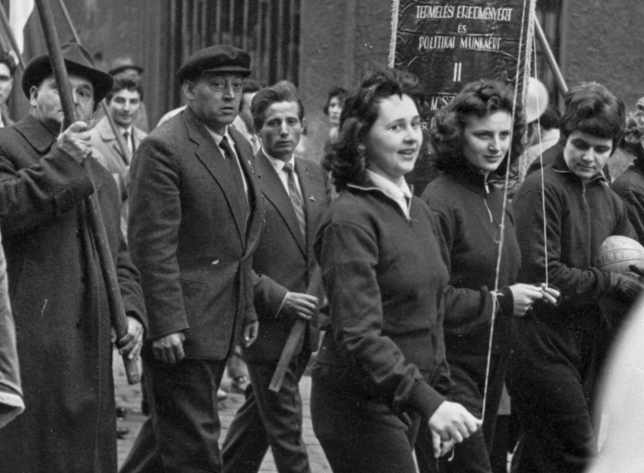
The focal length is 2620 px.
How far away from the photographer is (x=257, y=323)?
35.6 ft

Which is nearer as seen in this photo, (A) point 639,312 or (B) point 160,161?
(A) point 639,312

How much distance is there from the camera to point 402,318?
853cm

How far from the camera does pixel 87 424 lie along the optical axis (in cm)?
868

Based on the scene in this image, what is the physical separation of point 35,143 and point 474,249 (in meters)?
1.73

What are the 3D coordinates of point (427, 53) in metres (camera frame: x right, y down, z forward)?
(0.44, -0.77, 10.97)

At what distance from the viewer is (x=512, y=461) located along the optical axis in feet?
34.1

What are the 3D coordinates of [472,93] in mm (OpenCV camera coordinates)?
(570, -540, 9890)

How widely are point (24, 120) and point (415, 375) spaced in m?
1.94

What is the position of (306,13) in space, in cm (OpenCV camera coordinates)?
(-13, -186, 2184)

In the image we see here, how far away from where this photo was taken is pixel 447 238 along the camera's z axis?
31.4 feet

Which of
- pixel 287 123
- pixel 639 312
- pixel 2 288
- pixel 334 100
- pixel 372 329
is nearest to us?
pixel 639 312

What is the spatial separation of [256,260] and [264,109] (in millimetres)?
1145

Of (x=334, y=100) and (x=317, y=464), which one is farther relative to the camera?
(x=334, y=100)

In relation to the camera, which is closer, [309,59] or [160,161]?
[160,161]

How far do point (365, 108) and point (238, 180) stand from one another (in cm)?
188

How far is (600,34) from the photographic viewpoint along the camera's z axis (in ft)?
66.8

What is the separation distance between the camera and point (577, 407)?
9903 millimetres

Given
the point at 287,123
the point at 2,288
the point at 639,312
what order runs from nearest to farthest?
the point at 639,312, the point at 2,288, the point at 287,123

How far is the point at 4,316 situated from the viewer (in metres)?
6.02

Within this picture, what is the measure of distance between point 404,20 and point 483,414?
1.99m

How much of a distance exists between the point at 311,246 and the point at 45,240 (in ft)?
12.1

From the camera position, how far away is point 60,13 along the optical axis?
2143 cm
